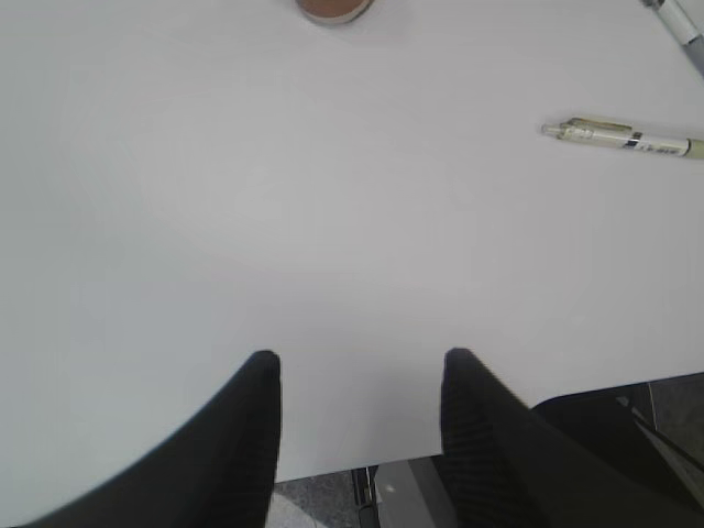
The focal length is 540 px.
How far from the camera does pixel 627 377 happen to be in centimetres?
36.0

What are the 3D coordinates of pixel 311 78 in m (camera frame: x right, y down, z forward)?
(-0.027, -0.109, 0.352)

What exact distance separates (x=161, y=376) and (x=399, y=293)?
6.30 inches

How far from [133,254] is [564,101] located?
0.974 ft

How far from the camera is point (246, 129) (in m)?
0.349

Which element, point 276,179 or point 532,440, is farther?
point 276,179

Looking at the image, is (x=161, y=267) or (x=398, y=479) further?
(x=398, y=479)

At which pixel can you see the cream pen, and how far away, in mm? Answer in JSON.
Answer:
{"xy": [627, 139], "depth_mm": 353}

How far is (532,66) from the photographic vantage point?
36.0cm

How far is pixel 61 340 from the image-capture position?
341 millimetres

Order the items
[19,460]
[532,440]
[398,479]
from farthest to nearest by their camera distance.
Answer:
[398,479] > [19,460] > [532,440]

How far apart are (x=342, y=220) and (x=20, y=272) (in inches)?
8.01

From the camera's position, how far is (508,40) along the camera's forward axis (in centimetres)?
36.0

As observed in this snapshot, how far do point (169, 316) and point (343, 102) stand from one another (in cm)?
17.6

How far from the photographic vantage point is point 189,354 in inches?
13.54

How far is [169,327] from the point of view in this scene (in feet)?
1.128

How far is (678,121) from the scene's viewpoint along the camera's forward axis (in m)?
0.365

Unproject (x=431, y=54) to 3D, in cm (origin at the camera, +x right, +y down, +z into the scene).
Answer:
(5.2, -12.6, 35.7)
